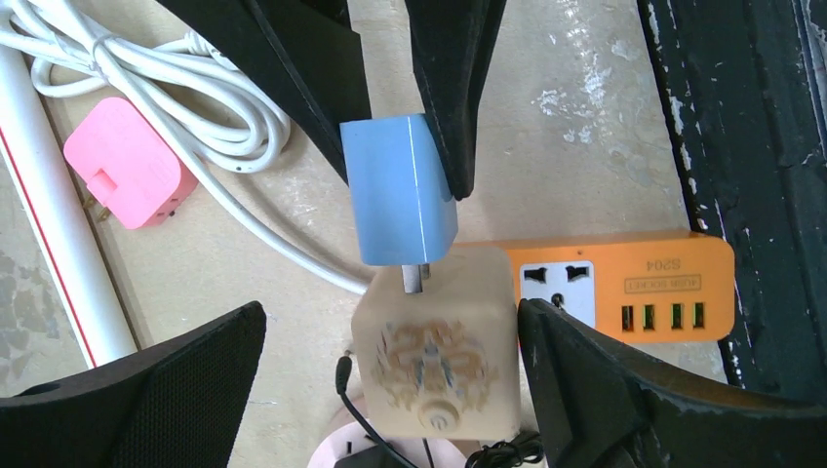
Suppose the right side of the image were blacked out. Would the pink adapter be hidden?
No.

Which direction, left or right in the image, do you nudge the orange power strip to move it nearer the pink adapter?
Left.

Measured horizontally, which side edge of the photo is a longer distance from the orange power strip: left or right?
Left.

